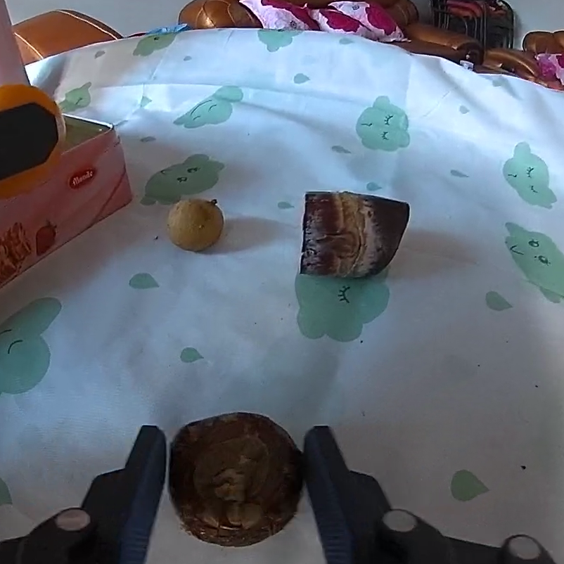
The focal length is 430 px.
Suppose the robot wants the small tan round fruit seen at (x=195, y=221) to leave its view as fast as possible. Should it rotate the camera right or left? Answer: right
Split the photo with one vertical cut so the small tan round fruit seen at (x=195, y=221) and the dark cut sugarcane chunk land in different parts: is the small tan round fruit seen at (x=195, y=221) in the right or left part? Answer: left
